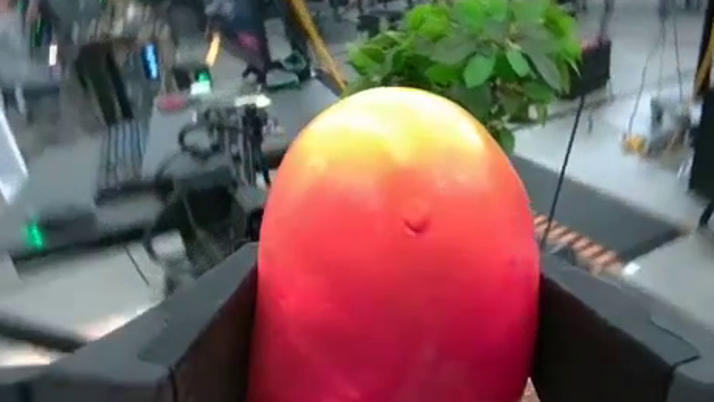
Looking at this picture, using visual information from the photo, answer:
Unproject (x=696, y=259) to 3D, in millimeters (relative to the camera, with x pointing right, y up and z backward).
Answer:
(1395, -241, -2108)

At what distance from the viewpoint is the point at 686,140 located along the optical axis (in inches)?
114.97

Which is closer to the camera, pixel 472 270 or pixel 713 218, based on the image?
pixel 472 270

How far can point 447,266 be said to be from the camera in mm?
83

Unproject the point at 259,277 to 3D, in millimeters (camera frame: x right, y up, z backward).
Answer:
(-17, -13, -90)

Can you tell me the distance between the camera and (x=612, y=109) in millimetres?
3521

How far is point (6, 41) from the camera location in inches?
152.47

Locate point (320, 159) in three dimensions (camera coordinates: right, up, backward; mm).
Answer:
(-6, 7, -87)

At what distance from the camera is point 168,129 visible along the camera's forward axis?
121.5 cm

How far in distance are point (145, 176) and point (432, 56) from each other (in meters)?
0.78

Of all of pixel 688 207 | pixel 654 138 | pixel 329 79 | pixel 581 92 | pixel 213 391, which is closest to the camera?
pixel 213 391

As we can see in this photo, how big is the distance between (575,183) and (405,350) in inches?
115.23

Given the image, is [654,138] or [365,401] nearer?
[365,401]

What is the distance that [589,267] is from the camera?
2.13m

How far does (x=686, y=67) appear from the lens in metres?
3.49

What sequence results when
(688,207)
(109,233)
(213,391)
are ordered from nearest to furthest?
1. (213,391)
2. (109,233)
3. (688,207)

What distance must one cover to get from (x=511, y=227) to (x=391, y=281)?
2.4cm

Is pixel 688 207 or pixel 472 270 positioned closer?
pixel 472 270

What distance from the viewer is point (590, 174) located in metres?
2.83

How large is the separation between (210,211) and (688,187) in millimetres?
2766

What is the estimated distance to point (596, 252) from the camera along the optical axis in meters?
2.22

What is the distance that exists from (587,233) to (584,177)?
0.59 metres
